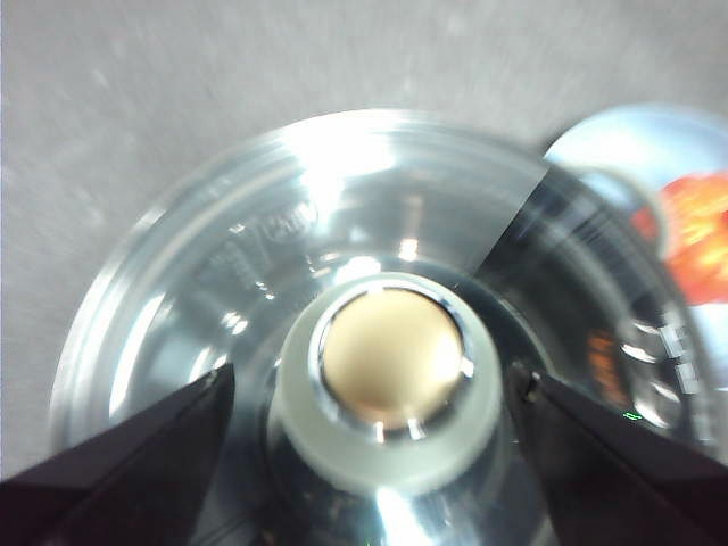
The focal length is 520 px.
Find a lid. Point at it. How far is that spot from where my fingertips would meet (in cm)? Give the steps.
Where the fingertips would meet: at (376, 397), depth ~ 12.3 cm
Lid: at (241, 281), depth ~ 24.1 cm
Ahead = object depth - fingertip depth = 24.1 - 12.3 = 11.8 cm
Right of the fingertips ~ -6.2 cm
Down from the fingertips ~ -2.6 cm
Distance = sqrt(ahead**2 + right**2 + down**2) = sqrt(11.8**2 + (-6.2)**2 + (-2.6)**2) = 13.6 cm
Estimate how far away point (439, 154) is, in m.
0.220
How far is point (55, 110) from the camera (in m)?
0.396
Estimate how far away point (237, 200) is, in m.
0.219
